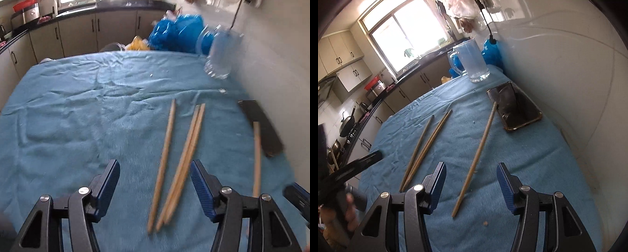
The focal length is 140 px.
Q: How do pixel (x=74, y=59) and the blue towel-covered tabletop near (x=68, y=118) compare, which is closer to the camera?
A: The blue towel-covered tabletop near (x=68, y=118)
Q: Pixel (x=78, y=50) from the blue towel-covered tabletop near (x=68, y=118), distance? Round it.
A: 128 centimetres
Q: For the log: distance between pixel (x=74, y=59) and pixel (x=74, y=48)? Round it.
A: 105 centimetres
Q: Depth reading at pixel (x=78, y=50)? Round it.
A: 112 centimetres
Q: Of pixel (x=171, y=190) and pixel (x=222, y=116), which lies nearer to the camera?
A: Pixel (x=171, y=190)
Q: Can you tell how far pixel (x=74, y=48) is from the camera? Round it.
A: 108 centimetres
